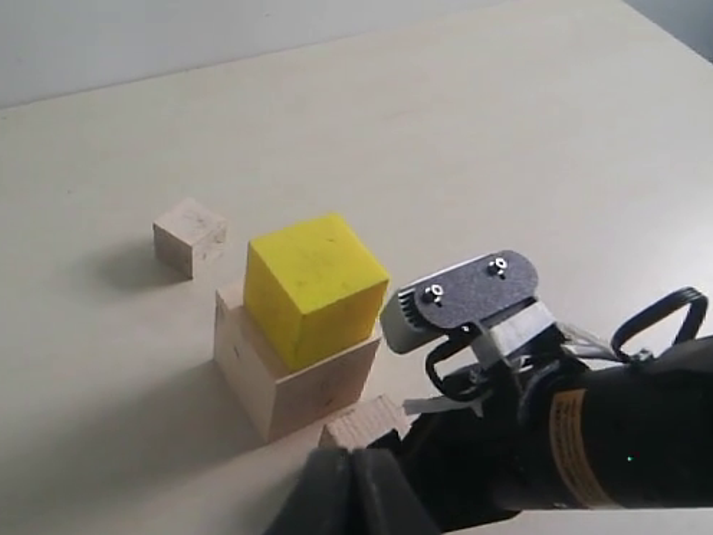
[request] Suppose the image is cut down the middle and the two halves trade places. Would the tiny pale wood cube at 190,233 then sit in the left-hand half?
A. no
B. yes
[reply] A
[request] If a card slides sideways across the lens and the tiny pale wood cube at 190,233 is still visible after the yellow cube at 315,286 is hidden, which side did the card come from, right or left?
A. right
B. left
[reply] A
